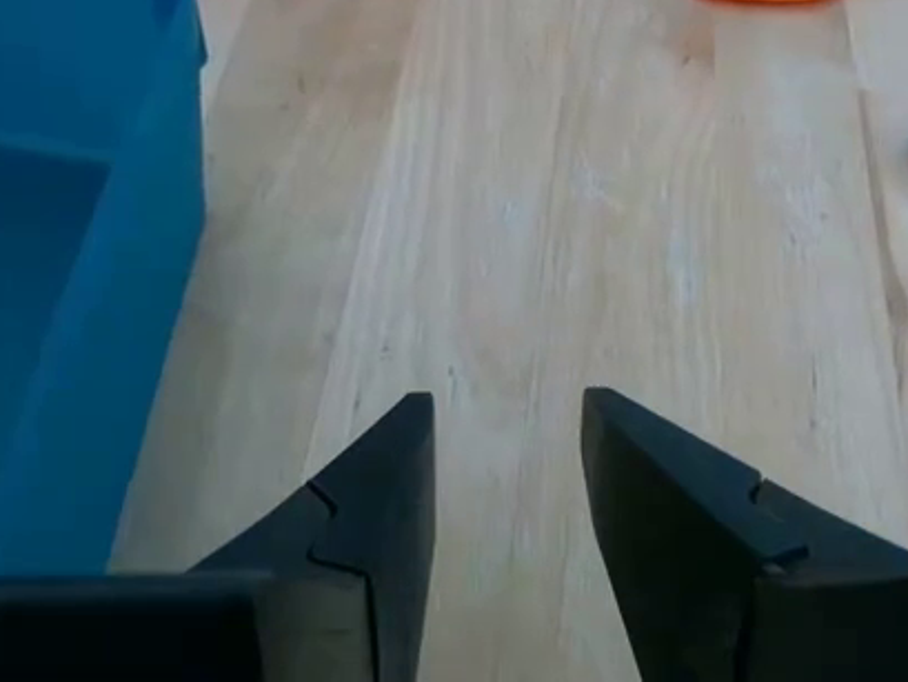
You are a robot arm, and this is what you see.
**Suppose the blue tray at column 143, row 216 gets flicked horizontally so it leaves the picture as soon as possible. Does it go right or left?**
left

**If you read the photo like a line of English text, does the blue tray at column 143, row 216 come before or after the middle?**
before

